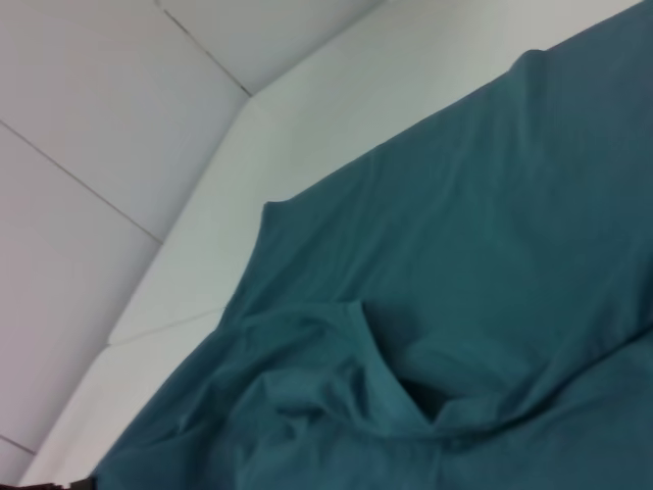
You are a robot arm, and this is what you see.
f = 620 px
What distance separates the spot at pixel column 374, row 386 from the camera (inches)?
It's about 16.8 inches away.
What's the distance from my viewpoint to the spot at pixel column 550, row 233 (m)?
Estimated at 0.409 metres.
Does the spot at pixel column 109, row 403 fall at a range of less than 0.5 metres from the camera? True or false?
False
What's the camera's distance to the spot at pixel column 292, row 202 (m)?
Depth: 0.755 metres.
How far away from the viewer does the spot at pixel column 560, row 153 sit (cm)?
I'd estimate 45.6 centimetres.
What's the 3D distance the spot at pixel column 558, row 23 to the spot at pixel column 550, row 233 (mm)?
roughly 269 millimetres
